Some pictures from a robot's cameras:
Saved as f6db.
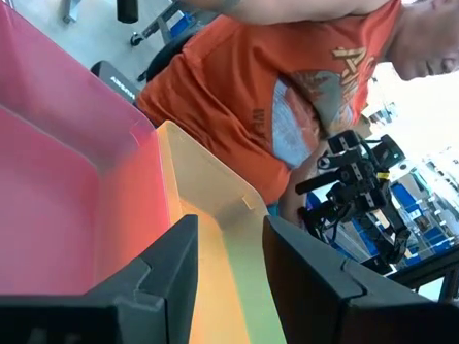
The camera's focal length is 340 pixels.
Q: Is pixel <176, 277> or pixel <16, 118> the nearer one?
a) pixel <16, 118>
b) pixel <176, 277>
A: b
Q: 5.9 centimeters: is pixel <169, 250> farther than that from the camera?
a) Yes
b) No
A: a
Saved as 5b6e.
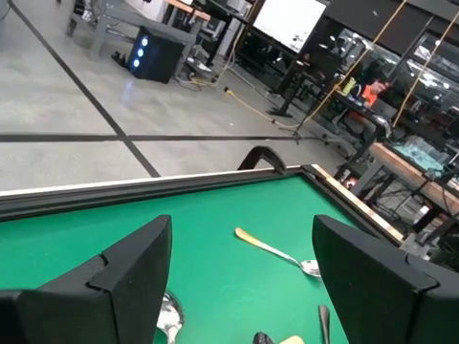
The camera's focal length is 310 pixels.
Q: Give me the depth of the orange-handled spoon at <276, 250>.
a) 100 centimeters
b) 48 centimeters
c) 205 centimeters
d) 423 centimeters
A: b
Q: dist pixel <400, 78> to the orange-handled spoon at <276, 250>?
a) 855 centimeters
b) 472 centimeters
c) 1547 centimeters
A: b
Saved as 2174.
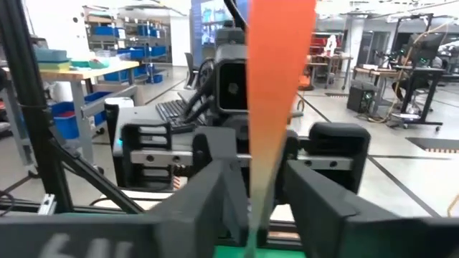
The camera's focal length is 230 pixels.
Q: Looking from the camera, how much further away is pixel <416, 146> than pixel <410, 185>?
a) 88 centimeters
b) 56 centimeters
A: a
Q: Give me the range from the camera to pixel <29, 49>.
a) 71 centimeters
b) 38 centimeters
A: b
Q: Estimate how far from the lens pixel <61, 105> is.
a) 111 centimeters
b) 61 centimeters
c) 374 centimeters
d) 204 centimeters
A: d
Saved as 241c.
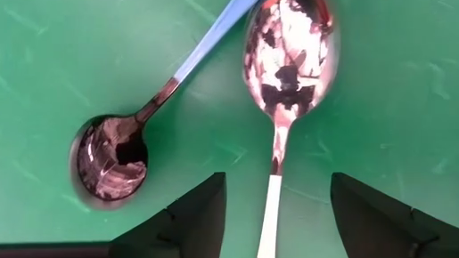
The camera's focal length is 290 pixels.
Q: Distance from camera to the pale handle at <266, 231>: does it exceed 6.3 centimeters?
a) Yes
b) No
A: a
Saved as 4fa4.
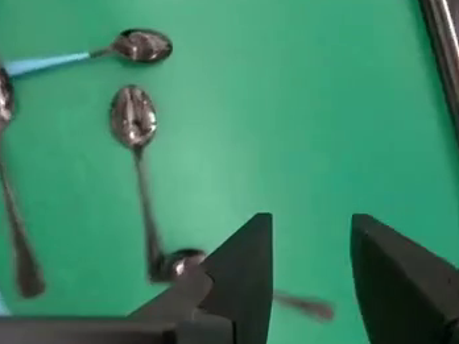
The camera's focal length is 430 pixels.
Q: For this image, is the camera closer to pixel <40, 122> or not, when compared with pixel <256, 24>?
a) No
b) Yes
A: b
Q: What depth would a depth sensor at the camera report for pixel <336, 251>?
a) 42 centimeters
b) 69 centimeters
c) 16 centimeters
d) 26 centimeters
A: a
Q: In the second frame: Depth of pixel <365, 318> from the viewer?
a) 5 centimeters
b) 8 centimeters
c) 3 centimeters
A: b
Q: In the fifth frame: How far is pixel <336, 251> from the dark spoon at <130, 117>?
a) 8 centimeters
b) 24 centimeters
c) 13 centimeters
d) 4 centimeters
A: b
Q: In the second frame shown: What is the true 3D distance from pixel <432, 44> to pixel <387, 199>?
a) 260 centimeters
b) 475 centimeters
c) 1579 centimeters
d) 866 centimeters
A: a
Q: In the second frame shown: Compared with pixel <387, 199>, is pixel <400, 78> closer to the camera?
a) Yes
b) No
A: b
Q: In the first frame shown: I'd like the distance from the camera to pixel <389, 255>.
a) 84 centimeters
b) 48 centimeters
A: a
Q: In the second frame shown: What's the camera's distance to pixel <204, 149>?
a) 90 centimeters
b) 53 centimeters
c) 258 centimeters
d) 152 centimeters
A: c
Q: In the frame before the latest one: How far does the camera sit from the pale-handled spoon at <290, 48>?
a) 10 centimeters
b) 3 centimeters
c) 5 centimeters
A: a
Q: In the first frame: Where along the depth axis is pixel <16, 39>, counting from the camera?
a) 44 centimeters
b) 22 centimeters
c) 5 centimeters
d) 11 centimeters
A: b
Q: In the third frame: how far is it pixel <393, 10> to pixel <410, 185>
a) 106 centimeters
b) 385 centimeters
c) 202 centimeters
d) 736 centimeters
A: b
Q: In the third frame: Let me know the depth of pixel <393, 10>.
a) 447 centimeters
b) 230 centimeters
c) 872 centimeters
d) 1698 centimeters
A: a
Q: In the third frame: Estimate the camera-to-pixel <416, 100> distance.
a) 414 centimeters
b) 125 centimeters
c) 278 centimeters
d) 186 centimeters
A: a
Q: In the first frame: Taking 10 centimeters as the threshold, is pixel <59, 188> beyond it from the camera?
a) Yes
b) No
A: a
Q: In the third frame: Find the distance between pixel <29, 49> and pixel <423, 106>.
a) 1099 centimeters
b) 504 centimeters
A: b
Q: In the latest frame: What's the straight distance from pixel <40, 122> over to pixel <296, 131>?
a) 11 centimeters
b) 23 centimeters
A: b
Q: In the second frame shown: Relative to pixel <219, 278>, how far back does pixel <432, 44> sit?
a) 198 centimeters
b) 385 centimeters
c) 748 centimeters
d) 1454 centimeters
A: b
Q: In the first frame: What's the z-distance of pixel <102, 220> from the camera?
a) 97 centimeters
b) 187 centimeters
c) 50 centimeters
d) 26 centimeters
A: d
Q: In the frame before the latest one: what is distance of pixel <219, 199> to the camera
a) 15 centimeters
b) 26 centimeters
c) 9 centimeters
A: c
